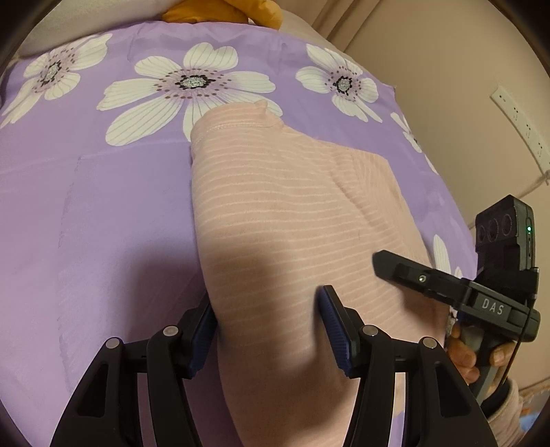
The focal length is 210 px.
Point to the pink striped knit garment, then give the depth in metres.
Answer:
[282, 206], 0.118 metres

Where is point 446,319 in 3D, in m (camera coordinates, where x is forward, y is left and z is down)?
(0.123, -0.144, 0.070)

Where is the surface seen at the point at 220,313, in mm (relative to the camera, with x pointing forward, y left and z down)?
(89, 24, 35)

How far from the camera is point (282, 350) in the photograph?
0.284 feet

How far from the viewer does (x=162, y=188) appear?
133mm

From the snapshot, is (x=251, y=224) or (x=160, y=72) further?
(x=160, y=72)

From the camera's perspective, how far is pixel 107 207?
0.110m

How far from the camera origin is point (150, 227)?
118 mm

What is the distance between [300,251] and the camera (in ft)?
0.372

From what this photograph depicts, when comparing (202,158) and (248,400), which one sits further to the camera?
(202,158)

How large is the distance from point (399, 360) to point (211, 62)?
0.402m

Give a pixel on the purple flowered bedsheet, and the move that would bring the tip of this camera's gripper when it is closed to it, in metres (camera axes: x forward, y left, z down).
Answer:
(96, 206), offset (-0.024, 0.122, -0.055)

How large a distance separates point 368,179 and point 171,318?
19.1cm

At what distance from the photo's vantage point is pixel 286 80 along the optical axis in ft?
0.984

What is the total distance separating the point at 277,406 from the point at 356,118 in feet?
1.370

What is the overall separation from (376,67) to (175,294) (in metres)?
1.362

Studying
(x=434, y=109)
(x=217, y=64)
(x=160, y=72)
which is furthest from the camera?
(x=434, y=109)

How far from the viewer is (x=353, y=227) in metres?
0.144

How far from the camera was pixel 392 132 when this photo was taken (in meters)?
0.385
